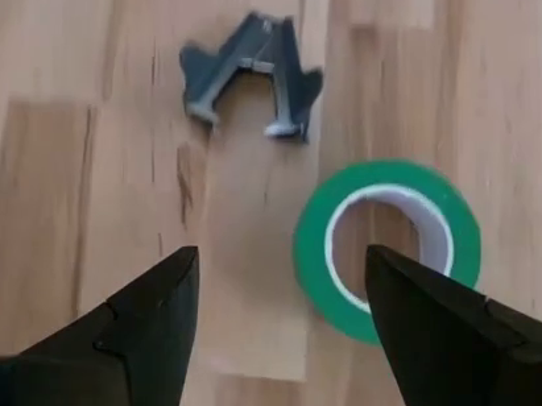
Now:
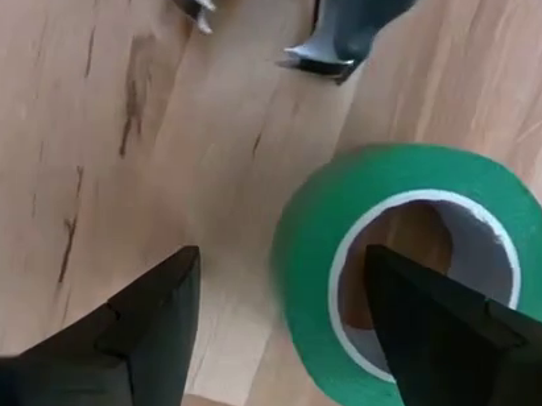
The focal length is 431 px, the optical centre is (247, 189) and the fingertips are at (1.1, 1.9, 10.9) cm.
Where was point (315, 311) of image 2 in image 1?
[322, 279]
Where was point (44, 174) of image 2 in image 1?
[138, 248]
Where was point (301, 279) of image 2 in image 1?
[310, 261]
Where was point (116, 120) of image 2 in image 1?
[176, 203]
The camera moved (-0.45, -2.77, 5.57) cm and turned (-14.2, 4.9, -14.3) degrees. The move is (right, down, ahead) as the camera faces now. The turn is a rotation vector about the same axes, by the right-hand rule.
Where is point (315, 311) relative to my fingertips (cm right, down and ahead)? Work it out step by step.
Match in image 1: (322, 279)
Lens distortion: small
Without the rotation = (322, 279) rotated by (14.2, -4.9, 14.3) degrees = (273, 182)
Disparity in y = 182 - 311 = -129 px
Pixels from centre = 182 - 189 = -7 px
Depth = (focal length * move down - pixels from centre * move ahead) / disparity = (431 * (-2.77) - (-7) * 5.57) / (-129) = (-1193.87 - (-38.99)) / (-129) = -1154.88 / (-129) = 9.0 cm
Right of the camera = (x - centre x) * depth / focal length = (315 - 247) * 9.0 / 431 = 1.4 cm
Down from the camera = (y - centre y) * depth / focal length = (311 - 189) * 9.0 / 431 = 2.5 cm
Offset = (right, down, depth) - fingertips = (1.4, 2.5, 9.0) - (1.1, 1.9, 10.9) = (0.3, 0.6, -1.9) cm
Between the fingers? yes
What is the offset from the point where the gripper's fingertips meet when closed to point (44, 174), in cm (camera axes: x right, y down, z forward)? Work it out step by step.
Match in image 1: (138, 248)
Lens distortion: small
Without the rotation = (138, 248) rotated by (14.2, -4.9, 14.3) degrees = (99, 107)
Disparity in y = 107 - 174 = -67 px
Pixels from centre = 107 - 189 = -82 px
Depth = (focal length * move down - pixels from centre * move ahead) / disparity = (431 * (-2.77) - (-82) * 5.57) / (-67) = (-1193.87 - (-456.74)) / (-67) = -737.13 / (-67) = 11.0 cm
Right of the camera = (x - centre x) * depth / focal length = (44 - 247) * 11.0 / 431 = -5.2 cm
Down from the camera = (y - centre y) * depth / focal length = (174 - 189) * 11.0 / 431 = -0.4 cm
Offset = (right, down, depth) - fingertips = (-5.2, -0.4, 11.0) - (1.1, 1.9, 10.9) = (-6.3, -2.3, 0.1) cm
Between the fingers? no
